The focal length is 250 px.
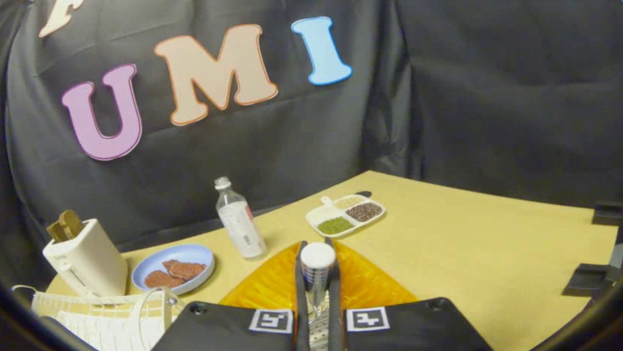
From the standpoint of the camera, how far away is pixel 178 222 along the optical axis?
0.784 metres

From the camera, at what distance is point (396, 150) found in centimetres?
95.3

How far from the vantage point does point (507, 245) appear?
30.1 centimetres

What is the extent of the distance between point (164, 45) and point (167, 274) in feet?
2.561

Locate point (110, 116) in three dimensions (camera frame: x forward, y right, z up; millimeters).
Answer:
(582, -668, 193)

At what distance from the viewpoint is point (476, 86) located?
0.720 m

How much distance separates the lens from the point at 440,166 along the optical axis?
1008mm

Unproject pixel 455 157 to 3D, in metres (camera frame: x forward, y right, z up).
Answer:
(0.928, 0.620, 0.071)

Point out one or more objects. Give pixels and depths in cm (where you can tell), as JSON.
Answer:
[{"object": "spoon", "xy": [317, 277]}, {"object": "blue plate", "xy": [162, 259], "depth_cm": 50.2}, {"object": "tan table", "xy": [493, 273], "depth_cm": 26.2}, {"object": "orange plate", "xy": [377, 288]}, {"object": "clear bottle", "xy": [238, 219]}, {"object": "white toaster", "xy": [87, 259]}]

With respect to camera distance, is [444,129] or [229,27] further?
[444,129]

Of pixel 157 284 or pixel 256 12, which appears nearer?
pixel 157 284

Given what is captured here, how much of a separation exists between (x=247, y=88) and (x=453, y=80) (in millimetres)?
802

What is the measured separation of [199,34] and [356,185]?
797mm

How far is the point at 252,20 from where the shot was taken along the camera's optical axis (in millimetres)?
691

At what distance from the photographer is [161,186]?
2.389ft

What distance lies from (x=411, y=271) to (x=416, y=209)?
0.721ft

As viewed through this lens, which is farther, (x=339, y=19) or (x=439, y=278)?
(x=339, y=19)

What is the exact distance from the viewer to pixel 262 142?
2.708 ft
